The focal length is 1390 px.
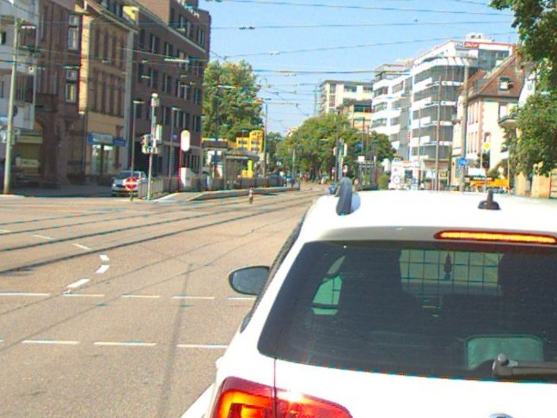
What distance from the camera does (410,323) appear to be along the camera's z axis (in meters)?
3.83

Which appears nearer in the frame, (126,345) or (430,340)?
(430,340)

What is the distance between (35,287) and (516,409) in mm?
15174

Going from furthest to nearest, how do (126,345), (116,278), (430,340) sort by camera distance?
(116,278)
(126,345)
(430,340)

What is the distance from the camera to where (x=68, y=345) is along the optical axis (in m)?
12.3

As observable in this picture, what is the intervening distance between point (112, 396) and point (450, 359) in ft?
20.0

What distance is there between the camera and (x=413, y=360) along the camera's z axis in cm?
361

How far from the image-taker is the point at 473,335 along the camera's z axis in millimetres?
3764

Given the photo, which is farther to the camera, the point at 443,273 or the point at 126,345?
the point at 126,345

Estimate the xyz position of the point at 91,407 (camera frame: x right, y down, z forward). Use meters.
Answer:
(-1.18, 1.20, 9.05)

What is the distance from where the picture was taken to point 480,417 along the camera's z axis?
3.58 metres

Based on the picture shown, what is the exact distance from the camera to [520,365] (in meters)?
3.61

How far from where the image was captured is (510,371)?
3620 millimetres

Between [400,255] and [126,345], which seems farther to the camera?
[126,345]

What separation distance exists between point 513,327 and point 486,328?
0.12 m

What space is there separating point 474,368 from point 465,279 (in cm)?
28

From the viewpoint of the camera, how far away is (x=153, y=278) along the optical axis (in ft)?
65.1

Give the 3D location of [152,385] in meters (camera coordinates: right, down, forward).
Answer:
(-0.87, 1.17, 9.92)

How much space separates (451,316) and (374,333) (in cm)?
21

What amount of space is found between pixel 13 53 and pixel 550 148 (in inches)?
1416

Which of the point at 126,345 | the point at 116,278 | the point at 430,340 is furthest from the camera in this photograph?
the point at 116,278

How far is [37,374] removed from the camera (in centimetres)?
1046

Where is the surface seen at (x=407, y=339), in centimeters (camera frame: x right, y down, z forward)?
(35, 33, 373)
